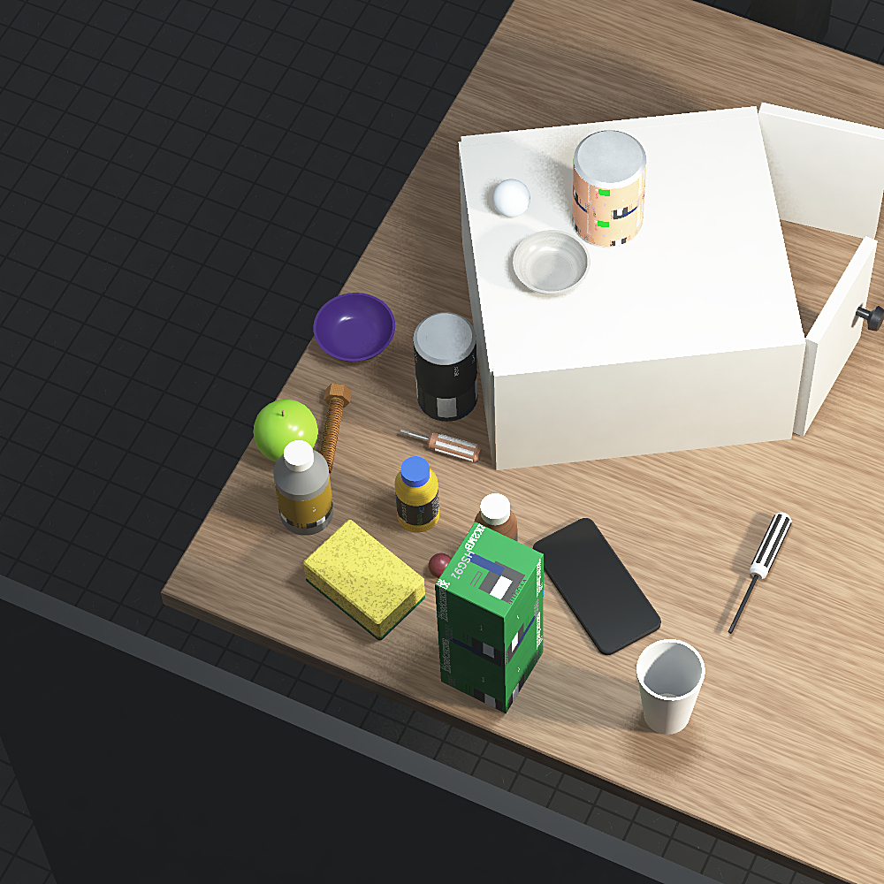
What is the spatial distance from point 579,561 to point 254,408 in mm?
1287

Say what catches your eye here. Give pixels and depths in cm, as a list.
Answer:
- bowl (552,262): 289.5 cm
- bottle (416,495): 289.1 cm

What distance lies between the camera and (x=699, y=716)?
2.831 meters

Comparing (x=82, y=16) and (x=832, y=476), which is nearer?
(x=832, y=476)

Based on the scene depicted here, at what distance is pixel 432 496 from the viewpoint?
2901 mm

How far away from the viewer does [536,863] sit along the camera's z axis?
231.5cm

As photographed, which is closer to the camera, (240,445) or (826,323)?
(826,323)

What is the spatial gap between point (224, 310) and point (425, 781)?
201.8 centimetres

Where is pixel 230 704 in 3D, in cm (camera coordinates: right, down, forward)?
(-17.7, 22.0, 233.7)

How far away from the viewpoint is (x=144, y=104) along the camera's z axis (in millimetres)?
4422

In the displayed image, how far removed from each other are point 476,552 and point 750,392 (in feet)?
1.282

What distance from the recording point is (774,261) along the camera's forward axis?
9.488 ft

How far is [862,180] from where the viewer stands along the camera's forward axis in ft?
9.974

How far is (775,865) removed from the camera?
12.219 ft

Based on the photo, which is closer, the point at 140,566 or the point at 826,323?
the point at 826,323

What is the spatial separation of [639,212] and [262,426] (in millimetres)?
458

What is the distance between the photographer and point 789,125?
299.7cm

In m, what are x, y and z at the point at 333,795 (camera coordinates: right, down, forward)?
(-0.093, 0.304, 2.399)
